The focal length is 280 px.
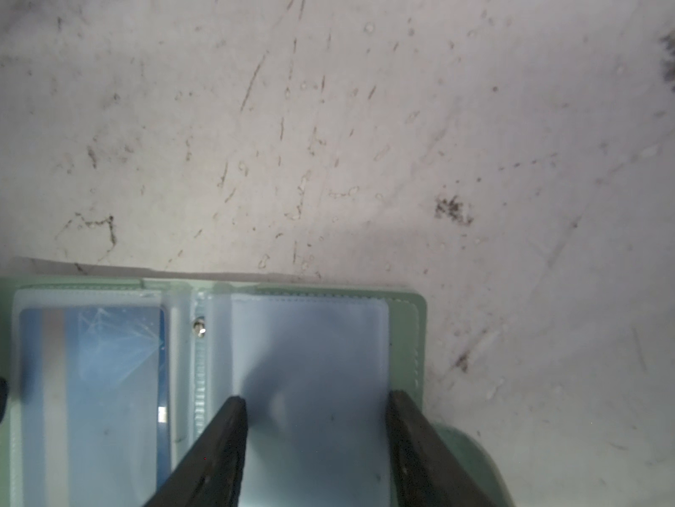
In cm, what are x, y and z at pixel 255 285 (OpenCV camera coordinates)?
(-3.0, 1.1, 10.2)

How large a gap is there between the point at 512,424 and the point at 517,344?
0.03 m

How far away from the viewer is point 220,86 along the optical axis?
100 millimetres

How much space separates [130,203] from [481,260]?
12.9 centimetres

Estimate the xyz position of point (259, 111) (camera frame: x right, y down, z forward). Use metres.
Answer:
(-0.029, -0.048, 0.101)

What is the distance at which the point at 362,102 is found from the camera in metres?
0.10

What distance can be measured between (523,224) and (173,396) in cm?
13.8

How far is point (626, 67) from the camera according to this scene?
0.10 metres

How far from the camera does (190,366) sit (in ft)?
0.34

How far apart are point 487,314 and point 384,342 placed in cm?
3.6

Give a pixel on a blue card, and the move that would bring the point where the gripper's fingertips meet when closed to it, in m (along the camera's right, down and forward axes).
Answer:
(106, 364), offset (-0.081, -0.009, 0.007)

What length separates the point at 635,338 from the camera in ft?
0.34

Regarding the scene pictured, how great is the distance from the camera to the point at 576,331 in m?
0.10

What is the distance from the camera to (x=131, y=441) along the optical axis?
0.10 meters

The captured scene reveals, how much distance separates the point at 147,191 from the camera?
10.1cm
